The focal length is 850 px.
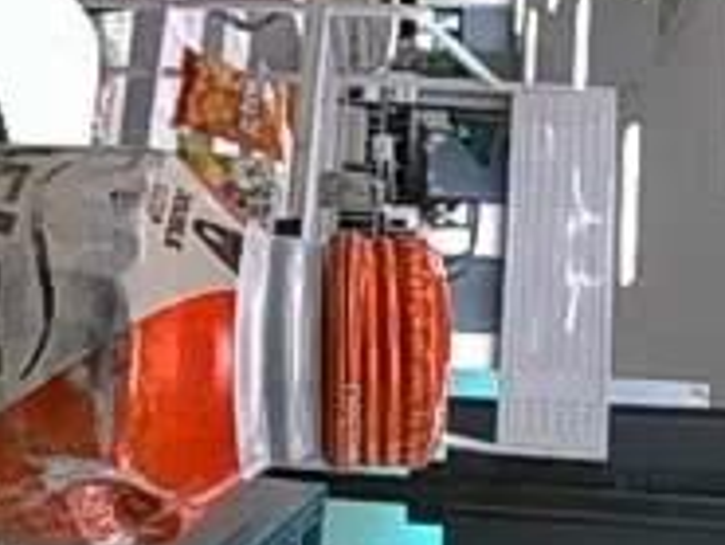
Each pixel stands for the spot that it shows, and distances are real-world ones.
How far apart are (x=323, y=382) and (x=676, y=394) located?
2070mm

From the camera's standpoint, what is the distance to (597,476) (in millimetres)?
1482

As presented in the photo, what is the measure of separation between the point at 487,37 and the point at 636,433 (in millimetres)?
8453

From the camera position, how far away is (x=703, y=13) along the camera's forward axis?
5.417 metres

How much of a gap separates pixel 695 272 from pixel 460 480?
4.006 metres

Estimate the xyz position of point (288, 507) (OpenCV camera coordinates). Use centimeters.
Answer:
(-3.3, 10.3, 36.2)

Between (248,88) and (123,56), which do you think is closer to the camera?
(248,88)

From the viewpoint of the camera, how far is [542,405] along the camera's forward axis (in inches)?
60.08

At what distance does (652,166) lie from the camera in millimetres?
6109

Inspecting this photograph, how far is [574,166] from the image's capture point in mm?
1622

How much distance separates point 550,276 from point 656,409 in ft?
1.094

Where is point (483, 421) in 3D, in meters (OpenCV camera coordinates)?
(0.227, 0.283, 1.598)

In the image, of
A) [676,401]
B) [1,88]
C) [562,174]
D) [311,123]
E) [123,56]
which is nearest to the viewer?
[1,88]

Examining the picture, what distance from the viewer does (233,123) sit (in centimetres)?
161.1

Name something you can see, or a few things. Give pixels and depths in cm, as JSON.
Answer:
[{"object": "upright orange-red bottle", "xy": [76, 366], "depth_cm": 11.5}]

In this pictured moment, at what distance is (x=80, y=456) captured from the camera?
0.381 feet

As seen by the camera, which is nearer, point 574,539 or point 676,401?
point 574,539

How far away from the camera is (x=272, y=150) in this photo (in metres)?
1.656
